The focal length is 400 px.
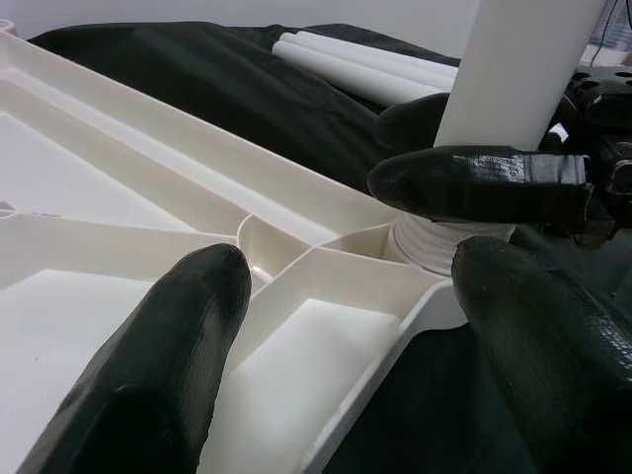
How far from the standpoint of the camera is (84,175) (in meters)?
0.230

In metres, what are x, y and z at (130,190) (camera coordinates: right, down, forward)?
(-0.104, -0.026, 0.220)

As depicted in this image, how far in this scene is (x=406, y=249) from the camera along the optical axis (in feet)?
0.501

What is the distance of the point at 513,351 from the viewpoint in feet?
0.242

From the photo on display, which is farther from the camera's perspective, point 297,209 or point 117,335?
point 297,209

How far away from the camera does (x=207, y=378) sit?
0.236 feet

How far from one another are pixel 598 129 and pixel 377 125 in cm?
9.5

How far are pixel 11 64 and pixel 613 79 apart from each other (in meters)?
0.362

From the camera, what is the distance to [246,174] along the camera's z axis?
0.208m

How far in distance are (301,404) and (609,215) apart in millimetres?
117

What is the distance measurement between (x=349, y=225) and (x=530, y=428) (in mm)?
122

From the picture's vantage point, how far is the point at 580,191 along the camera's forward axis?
13.6 cm

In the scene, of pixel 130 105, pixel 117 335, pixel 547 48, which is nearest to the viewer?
pixel 117 335

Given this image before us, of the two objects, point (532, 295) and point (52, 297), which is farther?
point (52, 297)

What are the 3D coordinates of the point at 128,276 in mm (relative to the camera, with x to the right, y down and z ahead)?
(-76, 16, 159)

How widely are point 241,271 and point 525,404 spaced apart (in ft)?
0.212

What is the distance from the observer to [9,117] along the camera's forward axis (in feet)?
0.912

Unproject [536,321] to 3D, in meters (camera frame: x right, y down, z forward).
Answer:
(0.036, 0.014, 0.066)

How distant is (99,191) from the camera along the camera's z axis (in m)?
0.219

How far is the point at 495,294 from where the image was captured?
0.260 ft

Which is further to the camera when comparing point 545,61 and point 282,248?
point 282,248

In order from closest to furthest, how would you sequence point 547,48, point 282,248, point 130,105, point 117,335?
point 117,335 < point 547,48 < point 282,248 < point 130,105

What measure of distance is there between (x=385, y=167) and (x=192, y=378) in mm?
97
